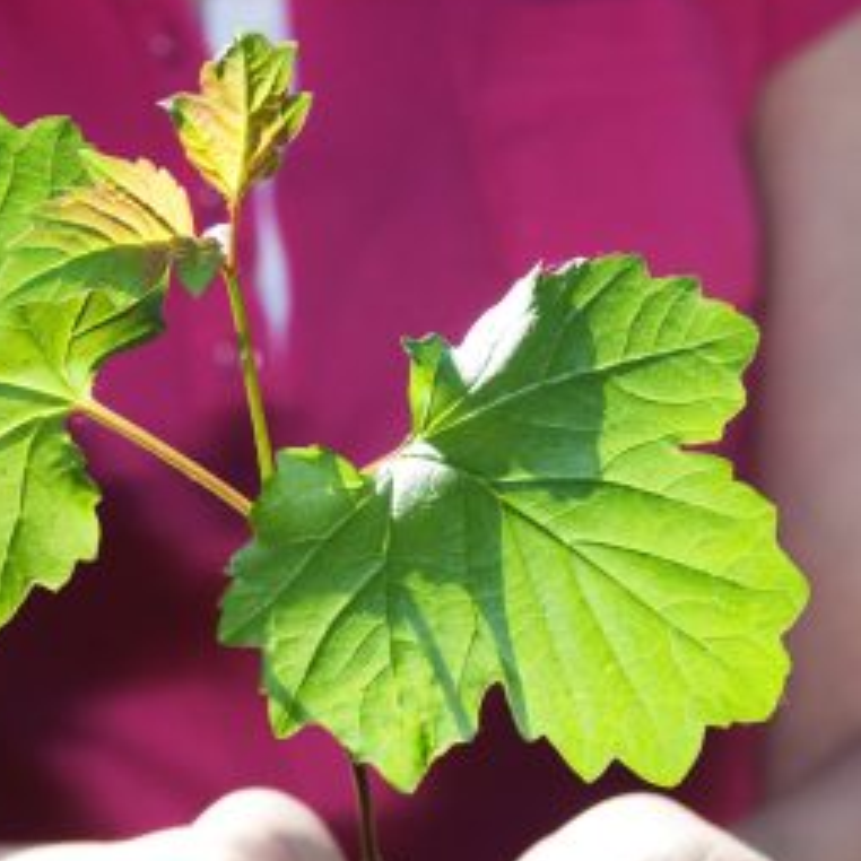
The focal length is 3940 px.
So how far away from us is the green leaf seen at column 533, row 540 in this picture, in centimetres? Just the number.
67.7
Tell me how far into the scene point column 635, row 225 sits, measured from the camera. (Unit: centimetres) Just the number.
94.2
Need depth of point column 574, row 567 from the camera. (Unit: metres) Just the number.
0.675
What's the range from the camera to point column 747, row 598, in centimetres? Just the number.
67.0
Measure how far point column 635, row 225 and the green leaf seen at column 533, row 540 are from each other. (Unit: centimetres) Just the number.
28.0
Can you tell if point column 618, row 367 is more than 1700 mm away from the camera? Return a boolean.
False
